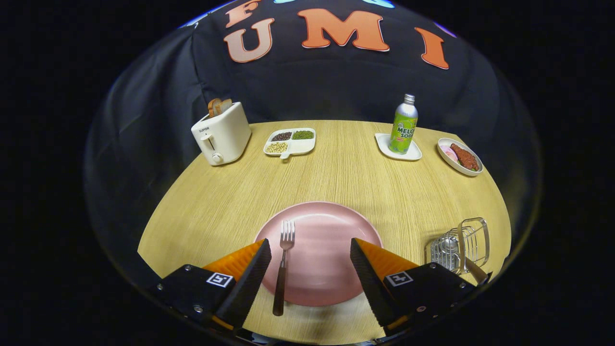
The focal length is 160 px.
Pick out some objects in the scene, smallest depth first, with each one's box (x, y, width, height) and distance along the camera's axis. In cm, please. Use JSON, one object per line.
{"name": "pink plate", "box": [256, 201, 126, 106], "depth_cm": 19.5}
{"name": "fork", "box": [273, 220, 22, 96], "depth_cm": 24.1}
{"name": "green soda bottle", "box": [389, 94, 29, 60], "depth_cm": 30.4}
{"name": "bread slice", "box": [214, 99, 18, 16], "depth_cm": 35.1}
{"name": "white toaster", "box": [191, 102, 60, 64], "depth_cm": 35.9}
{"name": "white divided dish", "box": [375, 133, 47, 28], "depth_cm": 38.7}
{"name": "white divided dish", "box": [263, 128, 53, 32], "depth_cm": 43.2}

